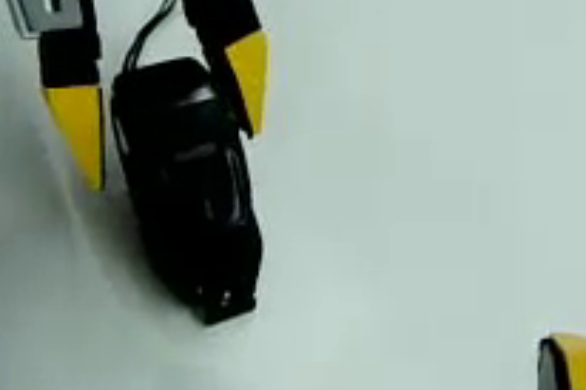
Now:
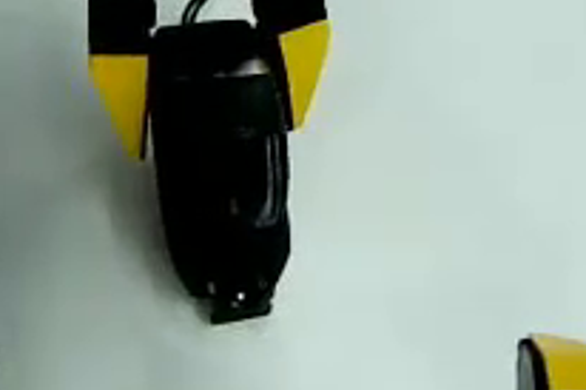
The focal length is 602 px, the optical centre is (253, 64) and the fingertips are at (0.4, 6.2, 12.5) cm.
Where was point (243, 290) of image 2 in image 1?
[228, 289]
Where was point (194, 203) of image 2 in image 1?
[170, 214]
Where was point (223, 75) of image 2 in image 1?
[178, 104]
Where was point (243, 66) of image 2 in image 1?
[194, 94]
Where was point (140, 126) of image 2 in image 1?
[103, 155]
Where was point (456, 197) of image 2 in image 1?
[408, 195]
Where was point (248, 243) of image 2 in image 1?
[225, 246]
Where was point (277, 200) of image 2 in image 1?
[243, 206]
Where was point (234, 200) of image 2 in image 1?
[208, 203]
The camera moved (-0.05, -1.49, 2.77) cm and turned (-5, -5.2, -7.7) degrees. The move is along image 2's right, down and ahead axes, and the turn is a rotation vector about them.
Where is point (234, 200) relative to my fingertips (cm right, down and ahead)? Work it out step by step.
Match in image 1: (208, 203)
Lens distortion: small
Without the rotation = (208, 203) rotated by (5, 5.2, 7.7) degrees = (249, 145)
Disparity in y = 145 − 200 = -55 px
Pixels from centre = 145 − 64 = 81 px
Depth = (focal length × move down − pixels from centre × move ahead) ÷ disparity = (602 × (-1.49) − 81 × 2.77) ÷ (-55) = (-896.98 − 224.37) ÷ (-55) = -1121.35 ÷ (-55) = 20.4 cm
Right of the camera = (x − centre x) × depth ÷ focal length = (234 − 253) × 20.4 ÷ 602 = -0.6 cm
Down from the camera = (y − centre y) × depth ÷ focal length = (200 − 64) × 20.4 ÷ 602 = 4.6 cm
From the fingertips = (right, down, depth) − fingertips = (-0.6, 4.6, 20.4) − (0.4, 6.2, 12.5) = (-1.0, -1.6, 7.9) cm
Between the fingers? no
